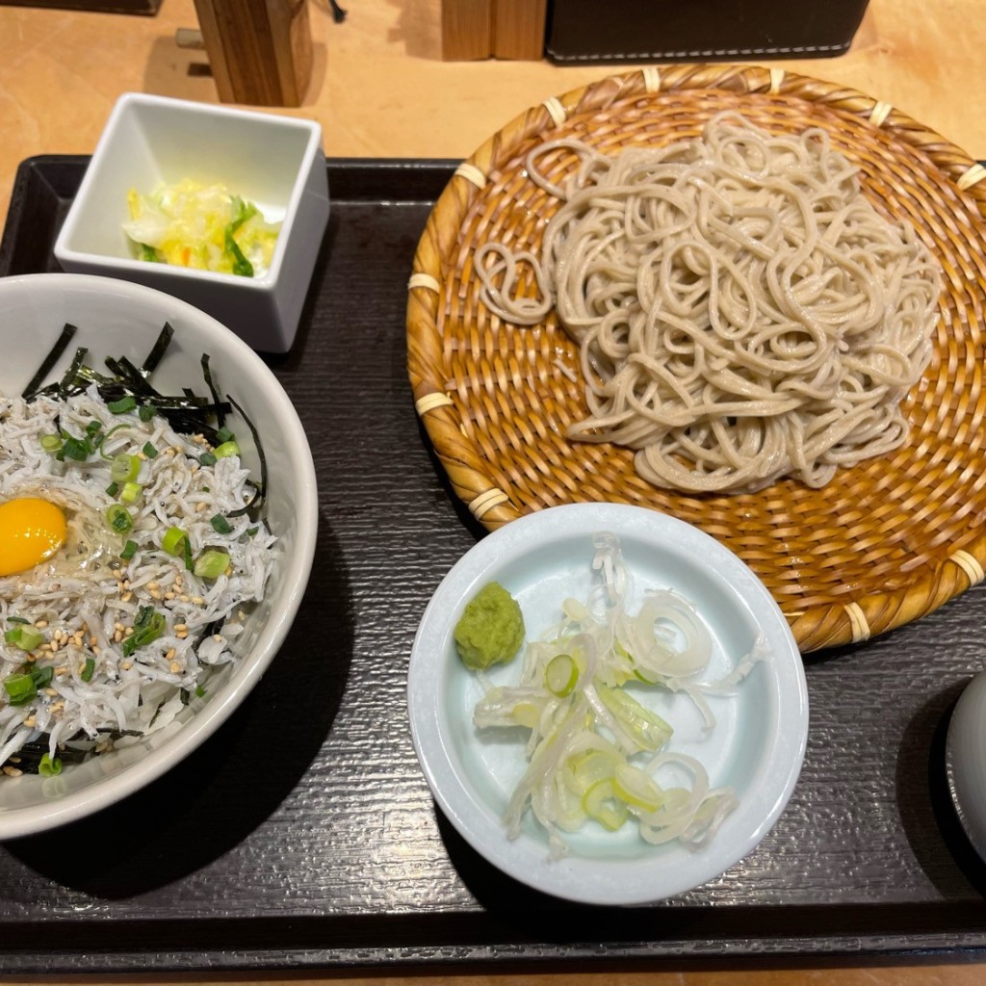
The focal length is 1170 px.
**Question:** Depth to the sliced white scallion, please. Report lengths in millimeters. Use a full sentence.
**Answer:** The picture puts the sliced white scallion at a depth of 360 mm.

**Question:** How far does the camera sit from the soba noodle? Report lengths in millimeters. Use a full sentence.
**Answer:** The soba noodle has a depth from the camera of 433 mm.

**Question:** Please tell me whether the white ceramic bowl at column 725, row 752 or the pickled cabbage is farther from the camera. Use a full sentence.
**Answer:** In terms of distance to the camera, between the white ceramic bowl at column 725, row 752 and the pickled cabbage the larger belongs to the pickled cabbage.

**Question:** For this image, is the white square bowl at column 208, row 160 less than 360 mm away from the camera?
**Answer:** no

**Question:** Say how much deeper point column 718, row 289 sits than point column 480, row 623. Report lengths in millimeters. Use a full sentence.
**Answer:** The offset in depth of point column 718, row 289 relative to point column 480, row 623 is 76 mm.

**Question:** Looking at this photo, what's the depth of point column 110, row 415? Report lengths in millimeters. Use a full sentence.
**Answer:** The distance from the camera to point column 110, row 415 is 378 mm.

